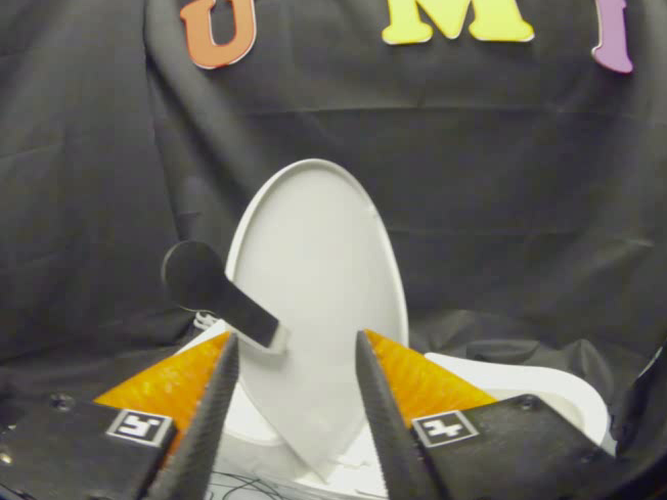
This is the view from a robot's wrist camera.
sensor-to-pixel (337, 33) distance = 27 inches.
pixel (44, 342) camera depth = 31 inches.
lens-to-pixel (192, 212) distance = 46 inches.
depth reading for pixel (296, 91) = 32 inches.
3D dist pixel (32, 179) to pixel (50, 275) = 15 inches.
